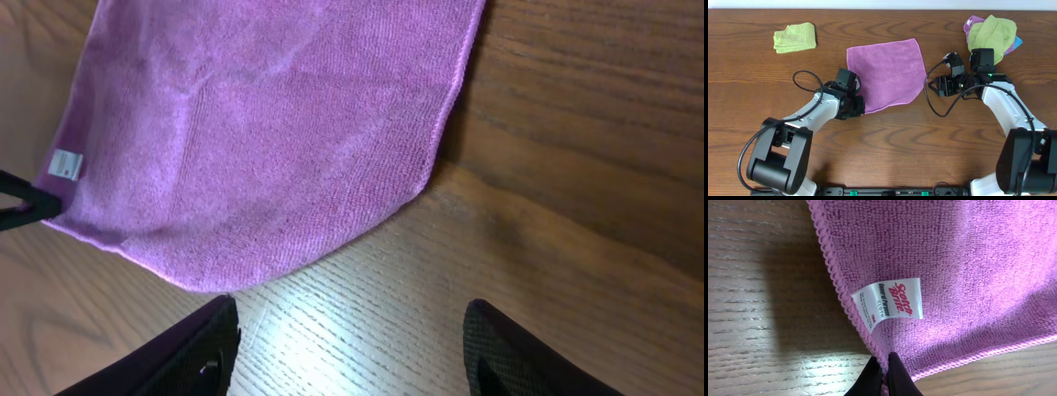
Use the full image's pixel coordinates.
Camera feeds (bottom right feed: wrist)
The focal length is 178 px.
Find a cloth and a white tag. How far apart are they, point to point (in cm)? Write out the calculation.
Cloth: pixel (954, 265), depth ~ 9.4 cm
White tag: pixel (888, 304), depth ~ 8.6 cm
Difference in the image plane ~ 4.1 cm
Depth difference = 9.4 - 8.6 = 0.8 cm
Distance = sqrt(difference in the image plane**2 + depth difference**2) = sqrt(4.1**2 + 0.8**2) = 4.2 cm
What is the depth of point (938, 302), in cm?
9.9
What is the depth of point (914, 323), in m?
0.099
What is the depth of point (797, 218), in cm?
6.9
